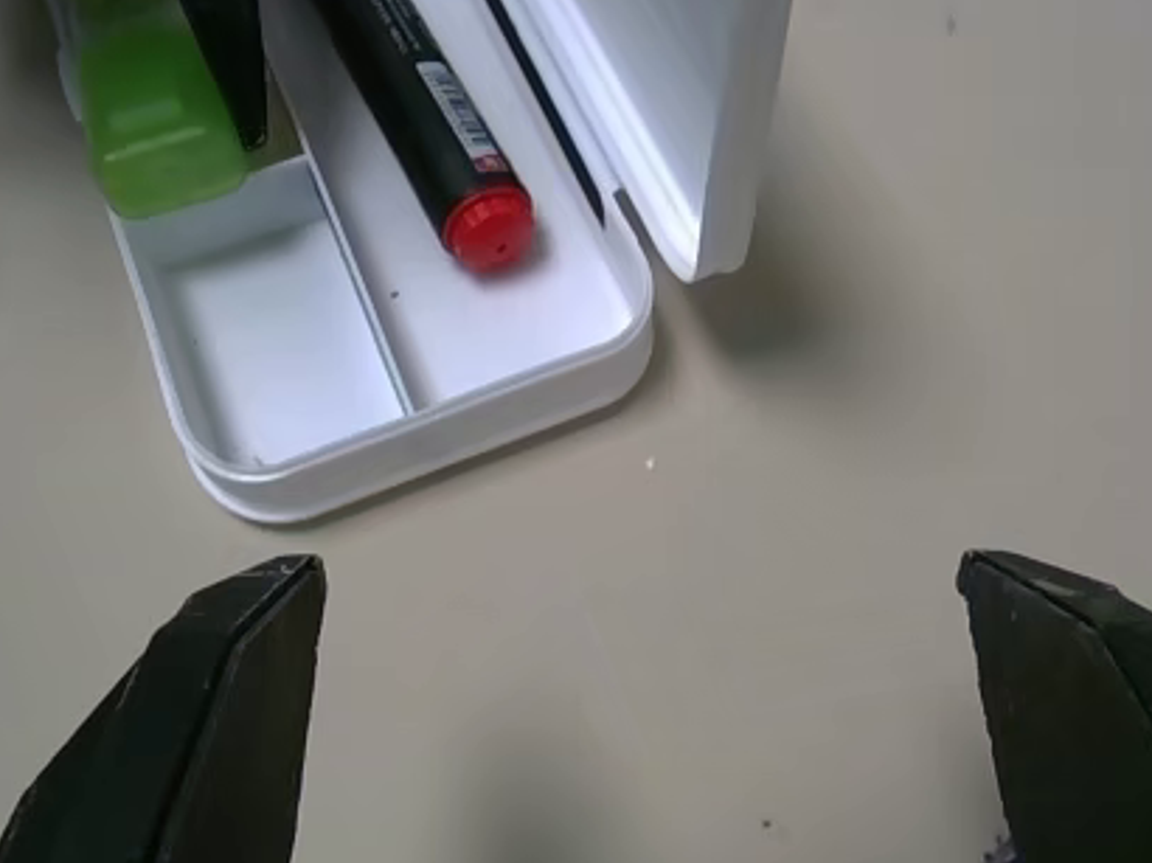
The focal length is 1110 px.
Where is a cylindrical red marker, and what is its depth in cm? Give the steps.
Pixel: (459, 172)
Edges: (354, 77), (429, 32)
Size in the image = √((429 − 354)² + (77 − 32)²) = 87 px
Physical size ≈ 1.7 cm
Distance = focal length × physical size / size in the image = 1110 × 1.7 / 87 = 21.7 cm
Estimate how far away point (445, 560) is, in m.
0.191
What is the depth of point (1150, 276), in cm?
20.6
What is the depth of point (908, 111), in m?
0.226
